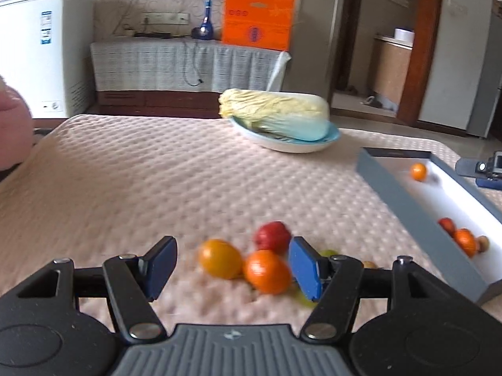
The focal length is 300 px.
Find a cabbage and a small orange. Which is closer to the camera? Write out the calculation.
Cabbage: at (293, 115), depth ~ 49.3 cm
Small orange: at (266, 271), depth ~ 22.3 cm
Depths: 22.3 < 49.3
Closer to the camera: small orange
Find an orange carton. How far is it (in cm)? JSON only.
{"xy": [257, 16], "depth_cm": 156.5}
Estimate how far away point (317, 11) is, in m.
1.910
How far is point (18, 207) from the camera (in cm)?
28.6
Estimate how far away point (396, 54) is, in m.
2.761
